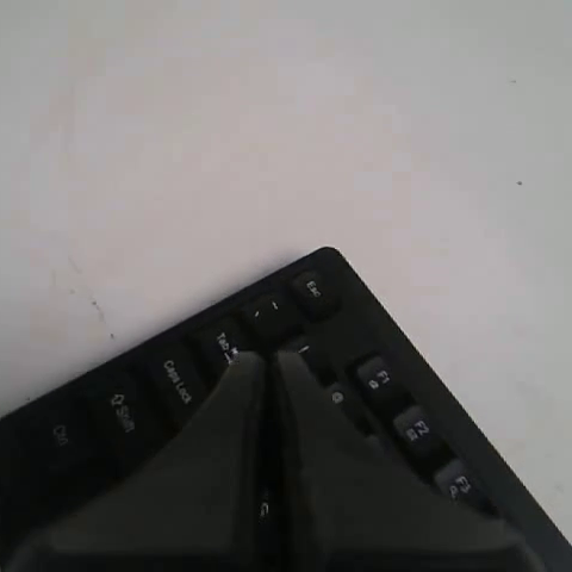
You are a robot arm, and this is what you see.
| fingertips to the keyboard at (117, 417) | 7.6 centimetres |
